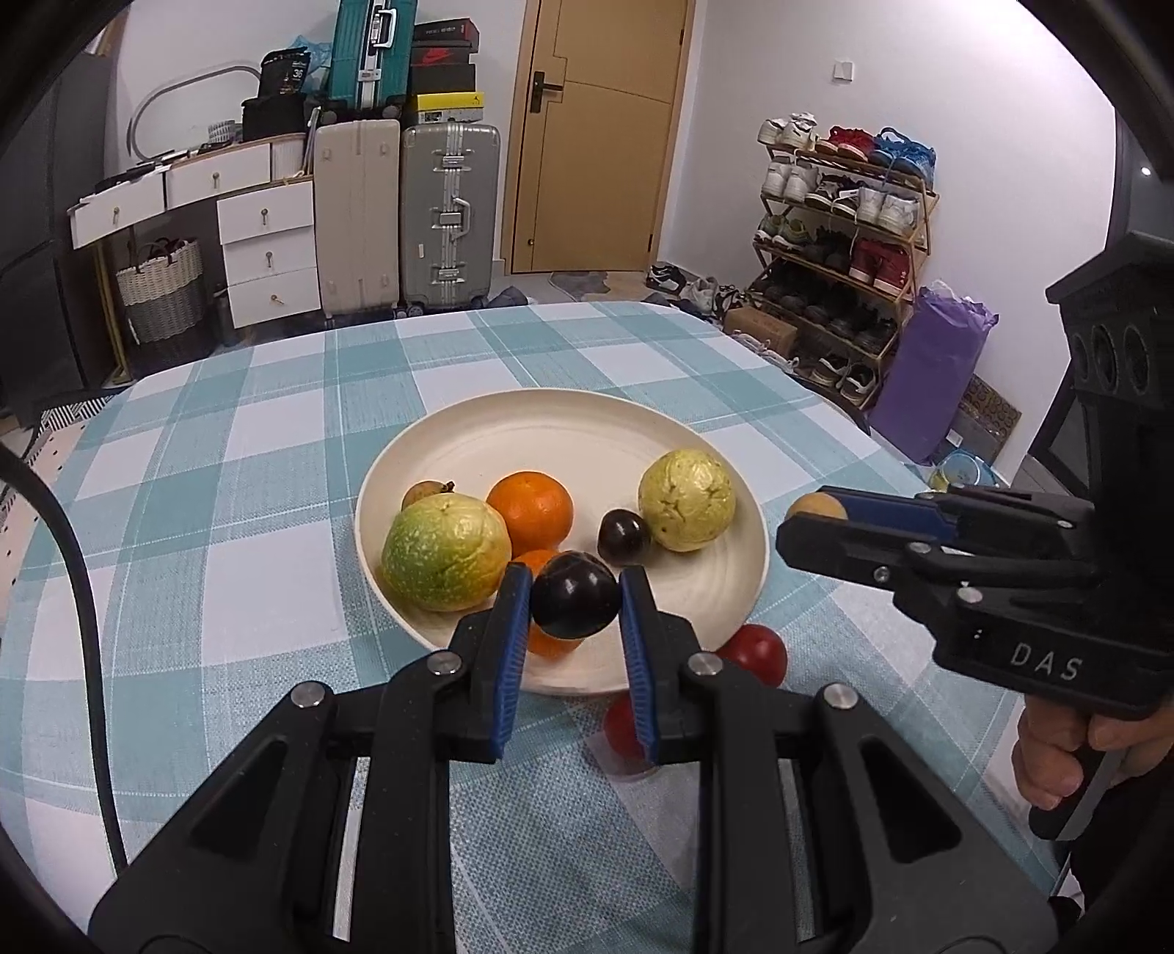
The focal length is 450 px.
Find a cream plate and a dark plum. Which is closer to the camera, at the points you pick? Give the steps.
Cream plate: pixel (587, 434), depth ≈ 28.7 cm
Dark plum: pixel (574, 595), depth ≈ 11.0 cm
Depths: 11.0 < 28.7
Closer to the camera: dark plum
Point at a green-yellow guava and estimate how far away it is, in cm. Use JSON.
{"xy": [443, 552], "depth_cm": 15.4}
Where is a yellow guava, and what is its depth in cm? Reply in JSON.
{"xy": [686, 500], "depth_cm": 19.4}
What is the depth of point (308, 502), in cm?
22.2
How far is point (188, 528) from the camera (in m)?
0.188
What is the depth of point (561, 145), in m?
2.044
